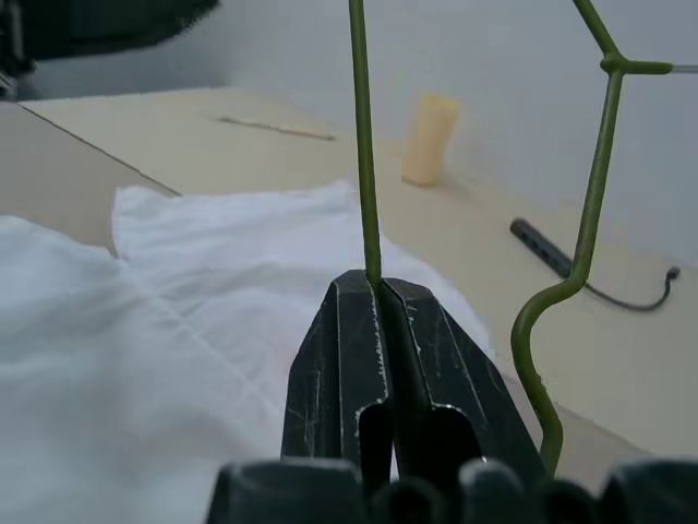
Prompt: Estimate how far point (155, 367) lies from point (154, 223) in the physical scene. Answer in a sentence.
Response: I'd say 0.162 m.

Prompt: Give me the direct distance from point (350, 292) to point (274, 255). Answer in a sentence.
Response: I get 0.298 m.

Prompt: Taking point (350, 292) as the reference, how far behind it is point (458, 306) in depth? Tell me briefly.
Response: Roughly 0.279 m farther from the camera.

